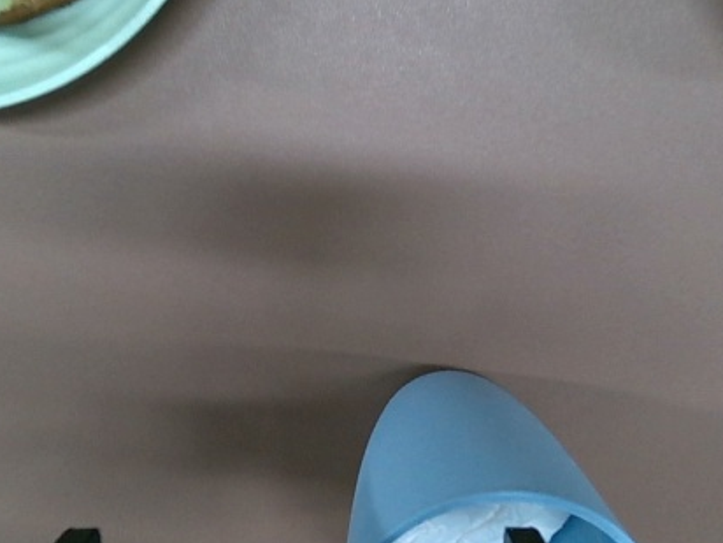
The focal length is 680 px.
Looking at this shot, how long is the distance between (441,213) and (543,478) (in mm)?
105

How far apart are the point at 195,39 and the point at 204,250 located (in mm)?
72

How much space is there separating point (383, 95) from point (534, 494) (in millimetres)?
138

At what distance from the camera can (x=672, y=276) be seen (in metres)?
0.249

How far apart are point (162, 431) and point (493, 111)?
172 millimetres

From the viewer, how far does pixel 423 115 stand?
0.234m

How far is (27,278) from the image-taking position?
0.811 ft

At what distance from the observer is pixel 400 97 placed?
23.3 cm

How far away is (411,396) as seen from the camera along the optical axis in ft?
0.782

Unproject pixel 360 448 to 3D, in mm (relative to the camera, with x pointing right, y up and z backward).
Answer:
(-1, -69, -265)

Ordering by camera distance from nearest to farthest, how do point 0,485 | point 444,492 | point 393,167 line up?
point 444,492 < point 393,167 < point 0,485

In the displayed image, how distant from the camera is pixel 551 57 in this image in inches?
9.05

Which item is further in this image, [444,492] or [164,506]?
[164,506]

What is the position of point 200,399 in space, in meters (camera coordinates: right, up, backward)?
(-0.062, -0.049, -0.259)

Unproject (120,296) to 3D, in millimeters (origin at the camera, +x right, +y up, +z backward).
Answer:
(-89, -9, -249)

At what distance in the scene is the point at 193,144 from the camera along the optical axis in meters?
0.236

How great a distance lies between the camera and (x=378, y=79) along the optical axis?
0.759ft

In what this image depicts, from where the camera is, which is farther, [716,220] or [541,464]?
[716,220]

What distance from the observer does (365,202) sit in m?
0.242

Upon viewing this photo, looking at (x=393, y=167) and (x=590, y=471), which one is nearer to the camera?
(x=393, y=167)

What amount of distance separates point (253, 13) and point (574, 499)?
0.579 ft

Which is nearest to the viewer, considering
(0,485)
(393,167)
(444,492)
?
(444,492)

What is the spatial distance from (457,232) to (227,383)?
10.3 centimetres
